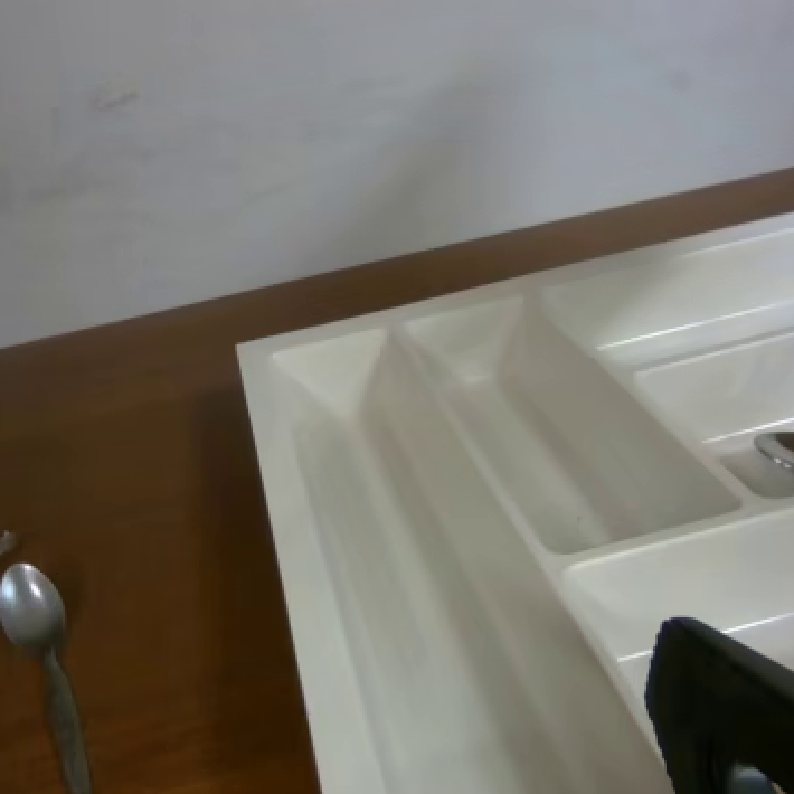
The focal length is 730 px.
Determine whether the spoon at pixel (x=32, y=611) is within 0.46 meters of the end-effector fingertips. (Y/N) Y.
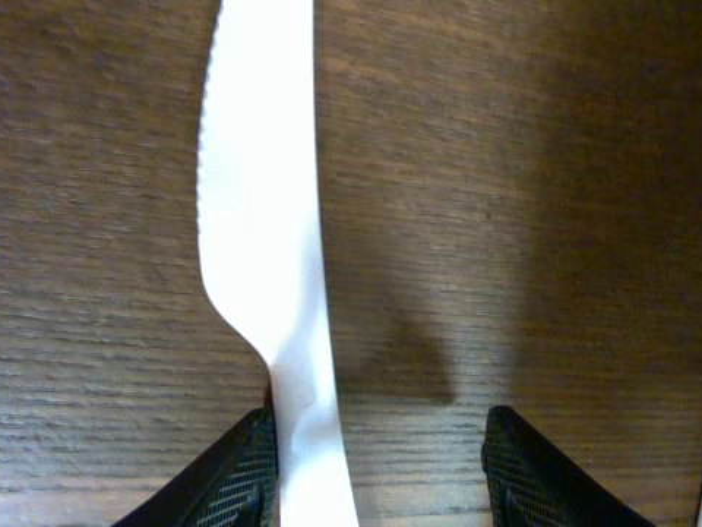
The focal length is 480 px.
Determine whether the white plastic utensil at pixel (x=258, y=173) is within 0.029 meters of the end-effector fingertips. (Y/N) N.
